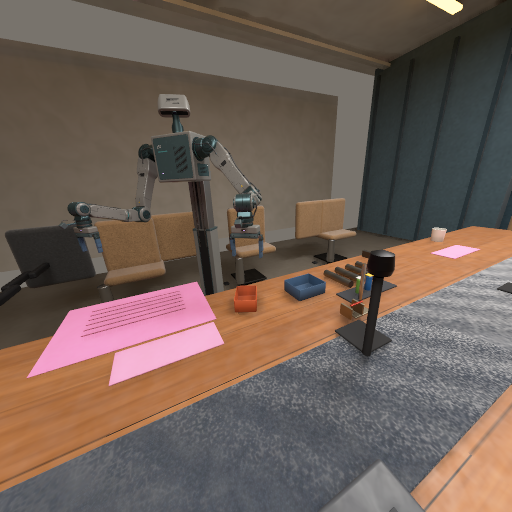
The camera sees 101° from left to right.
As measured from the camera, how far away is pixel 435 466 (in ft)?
1.222

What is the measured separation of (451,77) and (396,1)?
1.422 meters

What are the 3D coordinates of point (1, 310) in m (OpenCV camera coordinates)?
(-2.888, 0.618, 2.372)

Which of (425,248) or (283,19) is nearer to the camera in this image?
(425,248)

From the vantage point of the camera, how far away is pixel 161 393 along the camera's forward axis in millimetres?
528

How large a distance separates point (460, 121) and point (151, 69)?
16.863 ft

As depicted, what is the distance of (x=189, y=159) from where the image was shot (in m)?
1.245

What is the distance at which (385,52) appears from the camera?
11.900 ft

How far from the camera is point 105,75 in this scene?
3.465m

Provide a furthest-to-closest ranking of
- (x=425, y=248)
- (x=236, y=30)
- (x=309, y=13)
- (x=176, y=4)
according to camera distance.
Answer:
(x=236, y=30) → (x=309, y=13) → (x=176, y=4) → (x=425, y=248)

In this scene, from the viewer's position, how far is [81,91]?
3.394 metres

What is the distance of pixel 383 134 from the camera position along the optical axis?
4.200 meters

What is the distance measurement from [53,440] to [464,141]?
499.2cm

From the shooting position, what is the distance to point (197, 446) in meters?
0.411

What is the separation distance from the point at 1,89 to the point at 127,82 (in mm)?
1685

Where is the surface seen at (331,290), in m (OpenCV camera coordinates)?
(0.355, 0.162, 0.983)

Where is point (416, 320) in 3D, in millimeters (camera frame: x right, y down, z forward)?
(569, 229, 741)

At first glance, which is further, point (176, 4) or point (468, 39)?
point (468, 39)

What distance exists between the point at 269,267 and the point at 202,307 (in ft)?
7.803

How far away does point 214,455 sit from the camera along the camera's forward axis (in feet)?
1.300

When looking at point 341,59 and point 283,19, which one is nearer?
point 283,19

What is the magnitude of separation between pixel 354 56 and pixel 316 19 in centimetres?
109.7

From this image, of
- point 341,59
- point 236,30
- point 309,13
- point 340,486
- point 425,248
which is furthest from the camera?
point 341,59
